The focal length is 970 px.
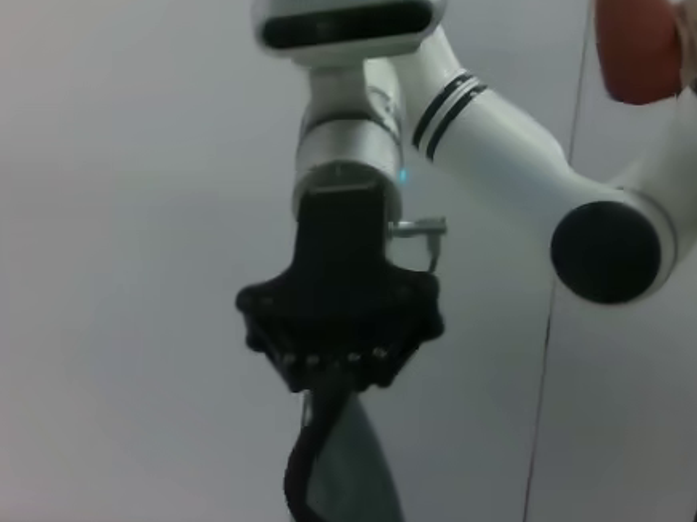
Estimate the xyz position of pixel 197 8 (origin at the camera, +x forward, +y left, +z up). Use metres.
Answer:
(0.883, 0.138, 0.231)

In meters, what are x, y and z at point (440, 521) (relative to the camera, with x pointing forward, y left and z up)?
(1.421, -0.132, -0.376)

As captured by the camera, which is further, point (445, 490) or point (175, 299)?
point (445, 490)

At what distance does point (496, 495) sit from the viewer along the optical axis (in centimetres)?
142.3

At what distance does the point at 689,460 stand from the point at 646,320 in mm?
213

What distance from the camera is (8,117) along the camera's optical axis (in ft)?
2.90

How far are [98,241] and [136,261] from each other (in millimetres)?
40

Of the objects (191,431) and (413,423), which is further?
(413,423)

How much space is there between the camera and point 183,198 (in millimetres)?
898

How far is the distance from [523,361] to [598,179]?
283 millimetres

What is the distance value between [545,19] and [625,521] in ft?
2.39

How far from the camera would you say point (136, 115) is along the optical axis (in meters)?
0.89

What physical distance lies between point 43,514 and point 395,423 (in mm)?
618

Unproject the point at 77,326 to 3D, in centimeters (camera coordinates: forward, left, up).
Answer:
(90.4, 25.4, -6.2)

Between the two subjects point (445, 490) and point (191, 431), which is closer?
point (191, 431)

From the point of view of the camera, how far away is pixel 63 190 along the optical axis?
89.2 cm

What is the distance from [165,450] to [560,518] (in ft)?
2.36

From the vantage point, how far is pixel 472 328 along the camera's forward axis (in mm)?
1417

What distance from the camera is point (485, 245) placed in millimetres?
1411

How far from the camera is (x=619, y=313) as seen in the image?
142.4 centimetres

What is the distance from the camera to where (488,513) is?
1.42 metres
